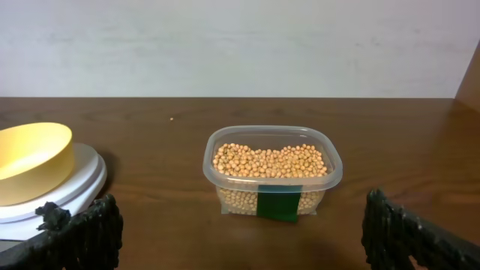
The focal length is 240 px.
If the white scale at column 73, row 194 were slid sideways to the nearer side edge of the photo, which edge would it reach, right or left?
left

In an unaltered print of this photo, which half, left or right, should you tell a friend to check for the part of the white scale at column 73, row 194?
left

